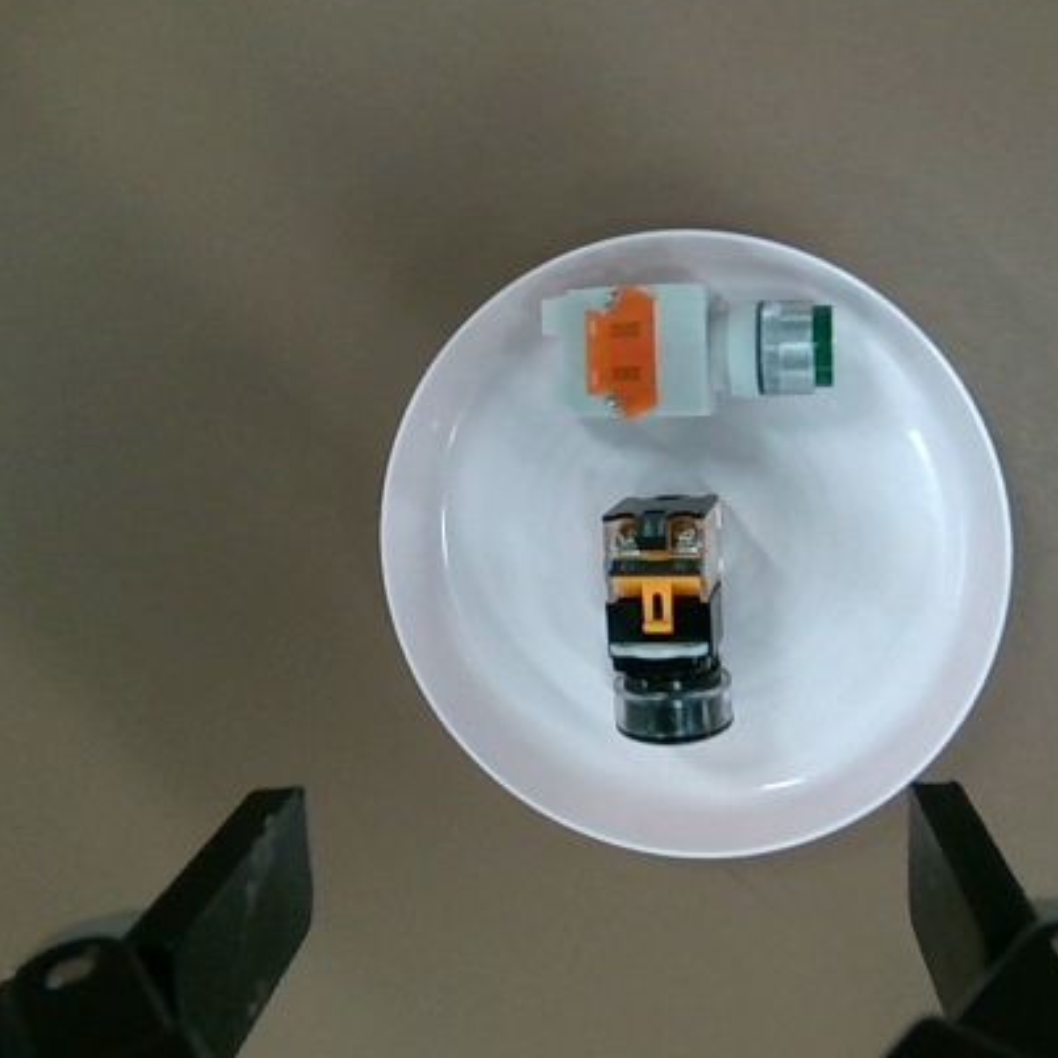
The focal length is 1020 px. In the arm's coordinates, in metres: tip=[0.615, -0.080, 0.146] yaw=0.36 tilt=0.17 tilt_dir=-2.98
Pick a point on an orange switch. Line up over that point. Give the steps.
Orange switch: at (667, 617)
Going straight down, the gripper lands at: (703, 613)
Offset right in the picture ~ -0.010 m
Offset up in the picture ~ -0.001 m
Picture right, in the arm's axes = (cos(yaw), sin(yaw)) = (cos(0.36), sin(0.36)) = (0.936, 0.352)
Picture up, in the arm's axes = (-sin(yaw), cos(yaw)) = (-0.352, 0.936)
Move = offset right * picture right + offset up * picture up = -0.010 * (0.936, 0.352) + (-0.001) * (-0.352, 0.936) = (-0.009, -0.004) m
Goal = tip + move = (0.615, -0.080) + (-0.009, -0.004) = (0.606, -0.084) m
Distance to move = sqrt((-0.009)**2 + (-0.004)**2) = 0.010 m
Lined up before moving (within 0.02 m)? 0.010 < 0.02, so yes
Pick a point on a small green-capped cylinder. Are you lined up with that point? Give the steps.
Small green-capped cylinder: at (793, 351)
Going straight down, the gripper lands at: (703, 613)
Offset right in the picture ~ 0.025 m
Offset up in the picture ~ 0.071 m
Picture right, in the arm's axes = (cos(yaw), sin(yaw)) = (cos(0.36), sin(0.36)) = (0.936, 0.352)
Picture up, in the arm's axes = (-sin(yaw), cos(yaw)) = (-0.352, 0.936)
Move = offset right * picture right + offset up * picture up = 0.025 * (0.936, 0.352) + 0.071 * (-0.352, 0.936) = (-0.002, 0.075) m
Goal = tip + move = (0.615, -0.080) + (-0.002, 0.075) = (0.613, -0.005) m
Distance to move = sqrt((-0.002)**2 + 0.075**2) = 0.075 m
Lined up (within 0.02 m)? 0.075 >= 0.02, so no
